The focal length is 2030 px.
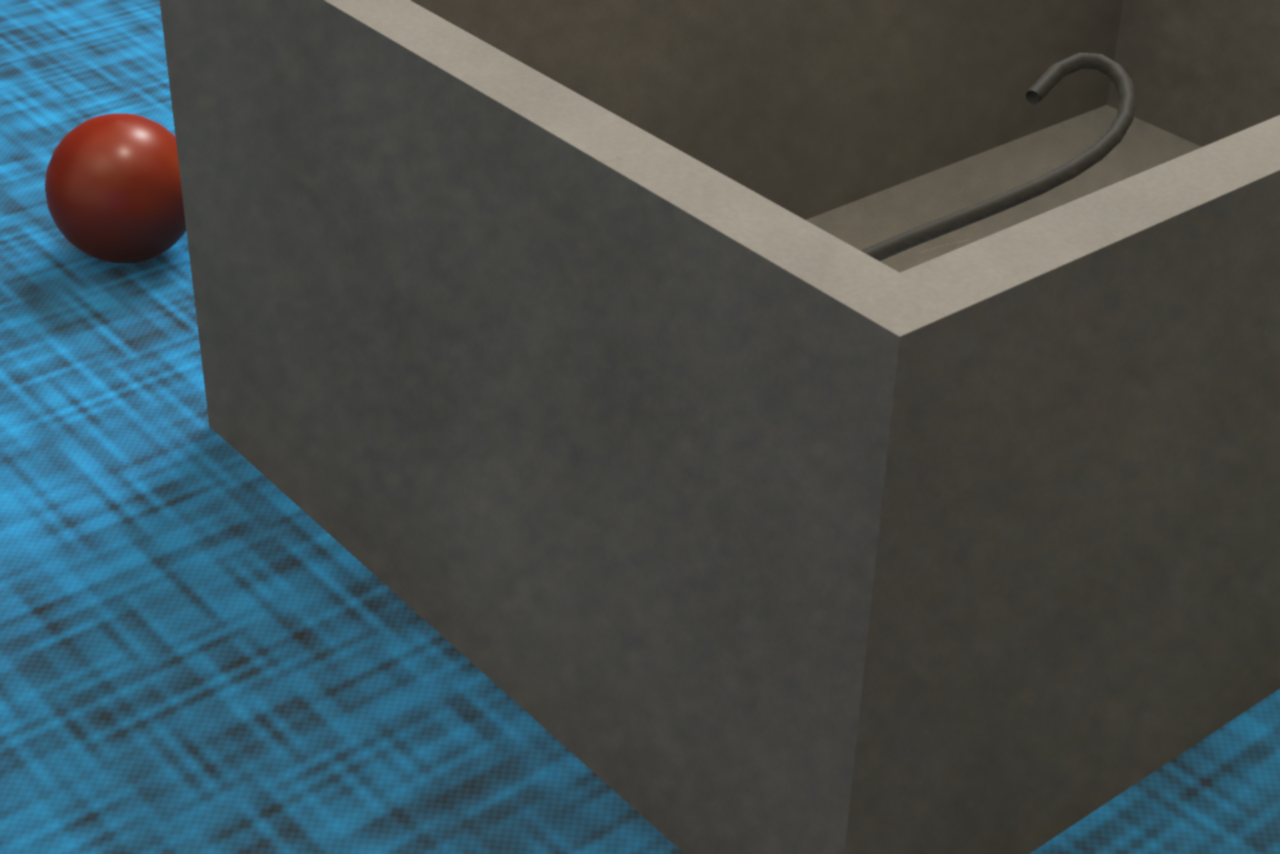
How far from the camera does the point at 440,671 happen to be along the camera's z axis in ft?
1.255

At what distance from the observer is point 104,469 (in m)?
0.435

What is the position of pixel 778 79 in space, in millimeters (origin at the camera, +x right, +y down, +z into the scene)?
(34, -85, 499)

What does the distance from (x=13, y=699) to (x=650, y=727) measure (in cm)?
12.2

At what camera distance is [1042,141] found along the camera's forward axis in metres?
0.572

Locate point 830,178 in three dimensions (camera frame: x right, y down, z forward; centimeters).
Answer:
(5.0, -6.5, 52.9)

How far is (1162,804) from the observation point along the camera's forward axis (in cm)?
35.7

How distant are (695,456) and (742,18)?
20.8 cm

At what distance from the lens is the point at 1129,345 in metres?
0.292

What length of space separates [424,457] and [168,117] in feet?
0.815

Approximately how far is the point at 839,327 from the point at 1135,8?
13.63 inches

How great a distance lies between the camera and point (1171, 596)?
1.105 feet

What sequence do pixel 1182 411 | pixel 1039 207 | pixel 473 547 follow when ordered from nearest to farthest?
pixel 1182 411 → pixel 473 547 → pixel 1039 207

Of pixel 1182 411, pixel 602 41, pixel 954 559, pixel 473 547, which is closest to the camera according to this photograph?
pixel 954 559

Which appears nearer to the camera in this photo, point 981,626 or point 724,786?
point 981,626

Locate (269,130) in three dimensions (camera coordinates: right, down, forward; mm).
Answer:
(-69, -55, 376)

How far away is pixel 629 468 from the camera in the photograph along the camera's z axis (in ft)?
1.038

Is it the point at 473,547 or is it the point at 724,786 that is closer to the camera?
the point at 724,786

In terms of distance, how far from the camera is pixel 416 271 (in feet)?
1.146

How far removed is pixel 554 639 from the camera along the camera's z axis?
35.5cm

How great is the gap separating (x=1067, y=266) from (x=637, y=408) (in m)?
0.071

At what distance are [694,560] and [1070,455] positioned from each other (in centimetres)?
5.9
